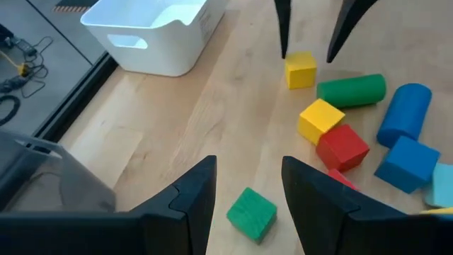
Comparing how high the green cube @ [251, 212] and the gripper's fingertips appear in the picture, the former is lower.
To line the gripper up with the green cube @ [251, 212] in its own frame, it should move 8mm right and 64mm down.
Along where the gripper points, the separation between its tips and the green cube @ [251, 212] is 47mm.
